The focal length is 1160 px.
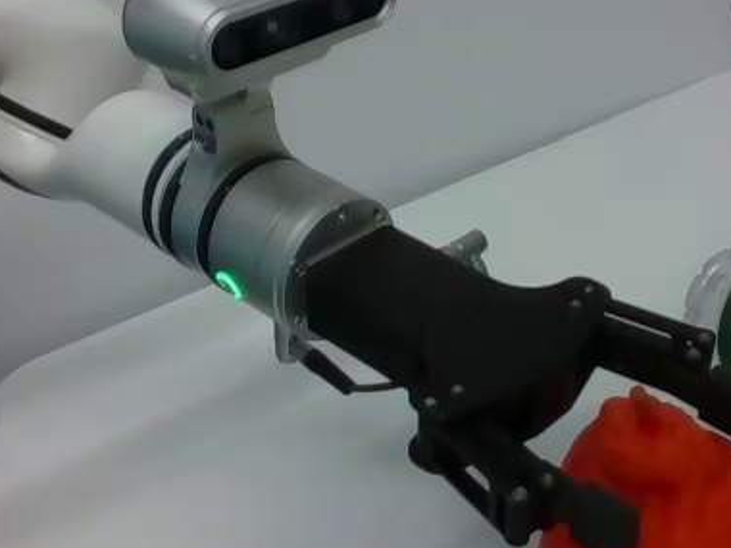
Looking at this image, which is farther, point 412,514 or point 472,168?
point 472,168

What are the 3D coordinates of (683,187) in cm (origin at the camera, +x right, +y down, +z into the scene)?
(19.2, -5.2, 69.2)

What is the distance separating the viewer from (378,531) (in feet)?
1.543

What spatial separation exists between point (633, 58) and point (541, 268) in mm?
279

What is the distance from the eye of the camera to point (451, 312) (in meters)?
0.376

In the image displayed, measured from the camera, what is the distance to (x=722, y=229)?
2.028 ft

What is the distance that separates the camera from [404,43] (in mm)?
823

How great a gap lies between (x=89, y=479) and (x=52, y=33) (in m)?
0.236

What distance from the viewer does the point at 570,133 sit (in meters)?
0.868

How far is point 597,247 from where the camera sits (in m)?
0.654

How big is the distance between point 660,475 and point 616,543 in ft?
0.086

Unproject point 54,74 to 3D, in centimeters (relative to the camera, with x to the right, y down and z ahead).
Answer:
(-12.9, -8.4, 49.5)

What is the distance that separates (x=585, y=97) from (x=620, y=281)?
0.967 ft

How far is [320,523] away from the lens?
492 mm

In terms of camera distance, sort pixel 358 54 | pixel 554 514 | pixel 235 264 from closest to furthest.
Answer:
pixel 554 514 < pixel 235 264 < pixel 358 54

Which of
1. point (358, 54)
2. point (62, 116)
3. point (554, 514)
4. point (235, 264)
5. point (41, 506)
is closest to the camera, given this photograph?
point (554, 514)

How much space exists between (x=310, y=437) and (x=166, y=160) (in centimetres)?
17.6

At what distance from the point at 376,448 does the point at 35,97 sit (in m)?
0.213

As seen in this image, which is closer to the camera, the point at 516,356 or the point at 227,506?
the point at 516,356

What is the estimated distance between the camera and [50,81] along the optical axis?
49.5 cm

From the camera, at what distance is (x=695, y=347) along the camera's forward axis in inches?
14.28

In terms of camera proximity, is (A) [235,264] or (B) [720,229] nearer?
(A) [235,264]

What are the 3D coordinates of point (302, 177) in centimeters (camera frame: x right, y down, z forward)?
(-2.3, -3.5, 42.2)
